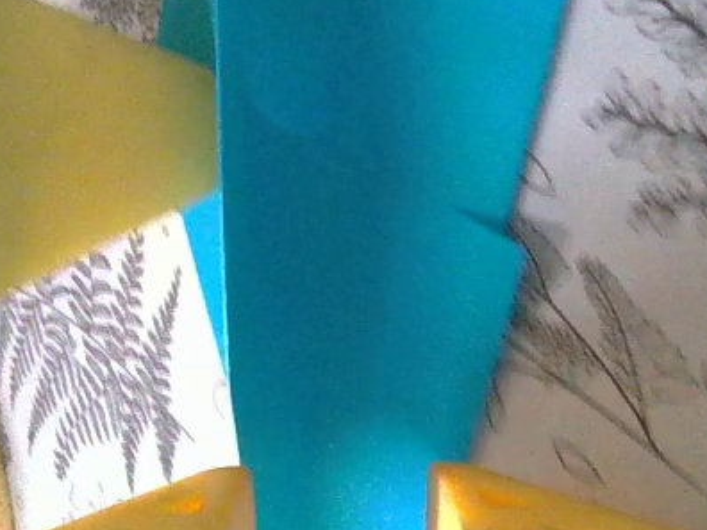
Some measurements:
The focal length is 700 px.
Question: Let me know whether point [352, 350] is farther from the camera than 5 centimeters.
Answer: Yes.

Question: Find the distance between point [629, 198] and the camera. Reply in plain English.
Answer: I'd estimate 8.3 centimeters.

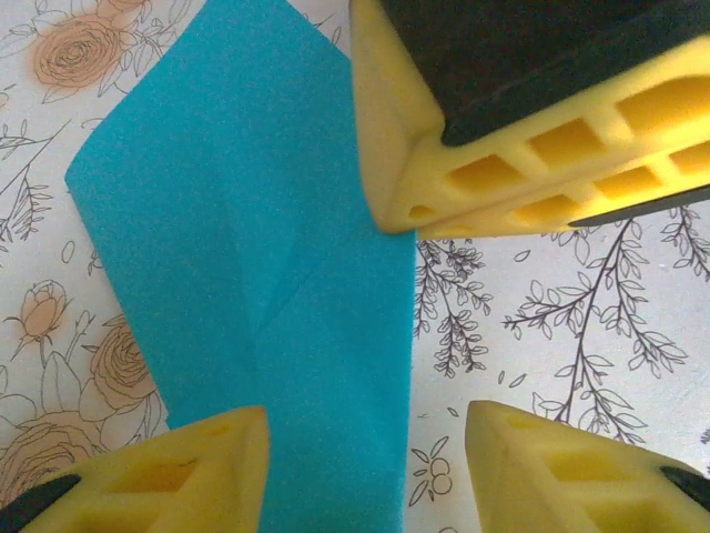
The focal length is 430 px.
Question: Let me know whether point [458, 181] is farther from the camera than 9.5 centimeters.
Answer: No.

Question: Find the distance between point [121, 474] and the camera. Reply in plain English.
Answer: I'd estimate 6.6 centimeters.

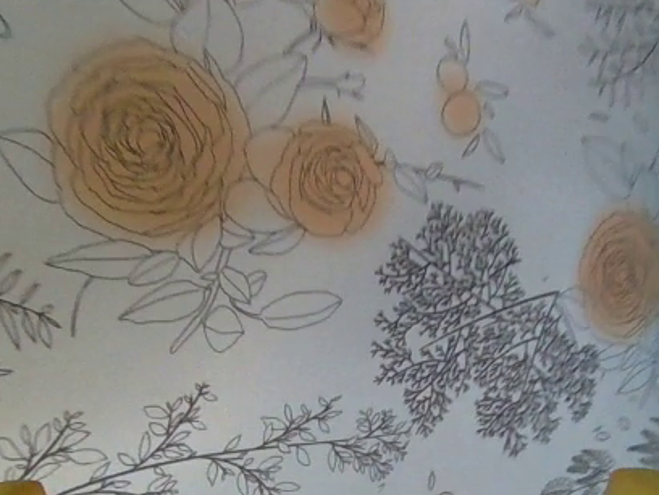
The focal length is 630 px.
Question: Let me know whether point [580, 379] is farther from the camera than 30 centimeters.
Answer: No.

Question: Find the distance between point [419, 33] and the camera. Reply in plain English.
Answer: I'd estimate 15.8 centimeters.

